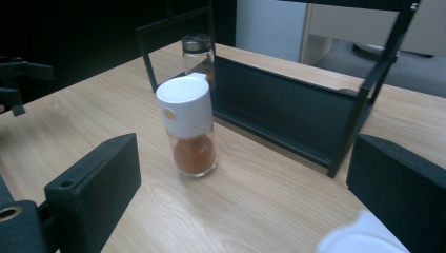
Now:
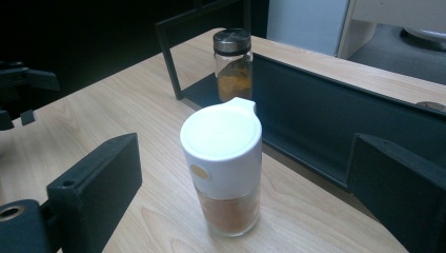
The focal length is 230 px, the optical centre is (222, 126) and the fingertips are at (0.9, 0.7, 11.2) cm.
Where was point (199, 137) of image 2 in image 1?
[168, 92]
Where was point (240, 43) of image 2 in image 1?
[202, 43]
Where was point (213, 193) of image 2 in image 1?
[179, 133]
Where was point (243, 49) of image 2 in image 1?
[205, 47]
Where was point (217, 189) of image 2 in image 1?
[181, 128]
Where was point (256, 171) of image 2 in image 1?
[210, 115]
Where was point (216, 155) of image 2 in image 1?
[180, 100]
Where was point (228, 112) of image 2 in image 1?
[188, 80]
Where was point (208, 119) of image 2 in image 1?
[175, 84]
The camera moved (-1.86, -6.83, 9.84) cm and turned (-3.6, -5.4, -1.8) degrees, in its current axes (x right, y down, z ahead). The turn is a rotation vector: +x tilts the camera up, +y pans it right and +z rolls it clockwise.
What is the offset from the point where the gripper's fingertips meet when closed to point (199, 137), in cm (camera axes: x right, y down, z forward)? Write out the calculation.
In image 1: (168, 92)
Lens distortion: small
With the camera's turn undone = (168, 92) rotated by (3.6, 5.4, 1.8) degrees = (191, 76)
Disparity in y = 76 - 137 = -61 px
Pixels from centre = 76 - 126 = -50 px
Depth = (focal length * move down - pixels from centre * move ahead) / disparity = (230 * (-6.83) - (-50) * 9.84) / (-61) = (-1570.9 - (-492)) / (-61) = -1078.9 / (-61) = 17.7 cm
Right of the camera = (x - centre x) * depth / focal length = (199 - 222) * 17.7 / 230 = -1.8 cm
Down from the camera = (y - centre y) * depth / focal length = (137 - 126) * 17.7 / 230 = 0.8 cm
Offset = (right, down, depth) - fingertips = (-1.8, 0.8, 17.7) - (0.9, 0.7, 11.2) = (-2.7, 0.1, 6.5) cm
Between the fingers? no
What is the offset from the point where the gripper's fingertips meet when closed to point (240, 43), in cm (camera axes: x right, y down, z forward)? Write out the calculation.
In image 1: (202, 43)
Lens distortion: small
With the camera's turn undone = (202, 43) rotated by (3.6, 5.4, 1.8) degrees = (226, 26)
Disparity in y = 26 - 43 = -17 px
Pixels from centre = 26 - 126 = -100 px
Depth = (focal length * move down - pixels from centre * move ahead) / disparity = (230 * (-6.83) - (-100) * 9.84) / (-17) = (-1570.9 - (-984)) / (-17) = -586.9 / (-17) = 34.5 cm
Right of the camera = (x - centre x) * depth / focal length = (240 - 222) * 34.5 / 230 = 2.7 cm
Down from the camera = (y - centre y) * depth / focal length = (43 - 126) * 34.5 / 230 = -12.4 cm
Offset = (right, down, depth) - fingertips = (2.7, -12.4, 34.5) - (0.9, 0.7, 11.2) = (1.8, -13.1, 23.3) cm
Between the fingers? no
